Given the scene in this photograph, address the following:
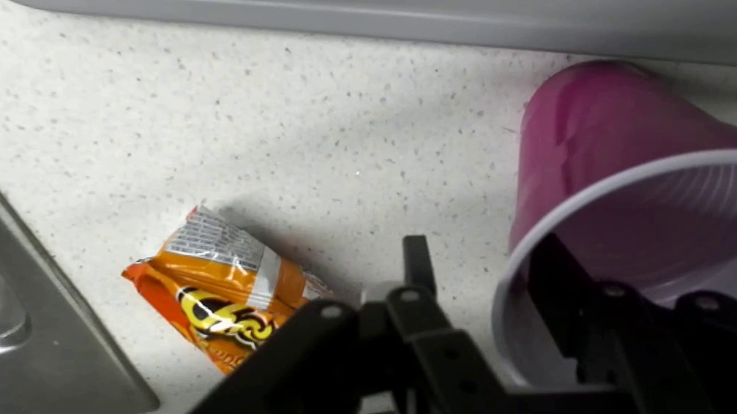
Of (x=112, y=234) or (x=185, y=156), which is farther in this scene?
(x=112, y=234)

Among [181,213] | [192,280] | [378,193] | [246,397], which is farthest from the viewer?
[181,213]

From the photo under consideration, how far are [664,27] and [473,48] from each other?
0.07 meters

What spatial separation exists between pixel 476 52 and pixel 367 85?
0.05 meters

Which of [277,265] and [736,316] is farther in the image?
[277,265]

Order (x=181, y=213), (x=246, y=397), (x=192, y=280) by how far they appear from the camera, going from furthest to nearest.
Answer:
(x=181, y=213) > (x=192, y=280) > (x=246, y=397)

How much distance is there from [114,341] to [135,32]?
0.20 m

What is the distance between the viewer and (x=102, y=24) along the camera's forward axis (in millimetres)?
231

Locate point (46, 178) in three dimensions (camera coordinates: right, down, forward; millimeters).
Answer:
(-164, -15, 278)

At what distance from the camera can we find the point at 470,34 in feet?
0.65

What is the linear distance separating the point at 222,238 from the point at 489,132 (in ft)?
0.42

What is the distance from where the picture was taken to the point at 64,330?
1.108 feet

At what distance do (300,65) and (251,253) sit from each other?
8.5 cm

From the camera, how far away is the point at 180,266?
234 millimetres

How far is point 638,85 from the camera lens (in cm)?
17.7

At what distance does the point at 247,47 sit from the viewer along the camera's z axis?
22.8 centimetres

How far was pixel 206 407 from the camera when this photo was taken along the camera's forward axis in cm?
9.0

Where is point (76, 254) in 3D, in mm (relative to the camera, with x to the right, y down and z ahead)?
(-164, 27, 305)

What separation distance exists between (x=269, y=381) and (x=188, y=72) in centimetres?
17.9

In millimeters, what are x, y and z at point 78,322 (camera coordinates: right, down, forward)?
(-177, 71, 332)

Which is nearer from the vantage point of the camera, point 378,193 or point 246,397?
point 246,397

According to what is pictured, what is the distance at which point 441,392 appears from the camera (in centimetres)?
8.6

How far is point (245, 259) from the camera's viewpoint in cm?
23.7
